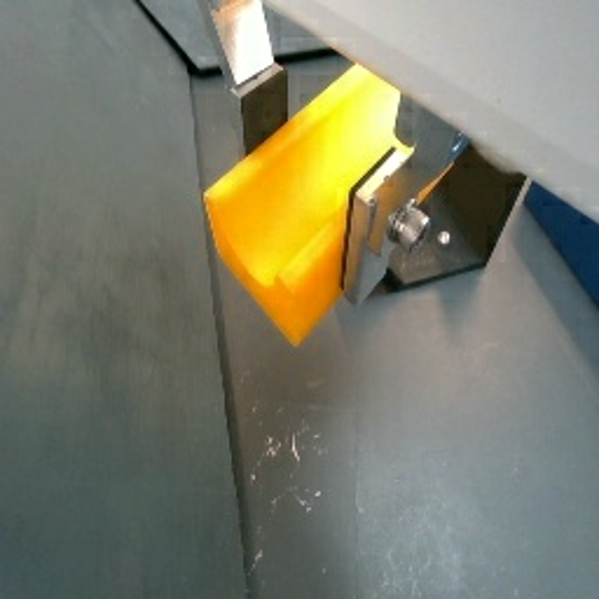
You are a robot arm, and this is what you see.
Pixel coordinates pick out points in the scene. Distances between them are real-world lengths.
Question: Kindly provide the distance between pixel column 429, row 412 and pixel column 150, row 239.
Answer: 213 mm.

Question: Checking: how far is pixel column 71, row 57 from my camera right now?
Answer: 291 mm.

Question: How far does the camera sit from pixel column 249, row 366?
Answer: 264 mm.

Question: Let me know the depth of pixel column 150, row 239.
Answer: 260 mm.

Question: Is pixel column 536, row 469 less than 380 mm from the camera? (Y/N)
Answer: Y.

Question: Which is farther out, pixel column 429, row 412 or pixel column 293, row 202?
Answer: Pixel column 429, row 412.

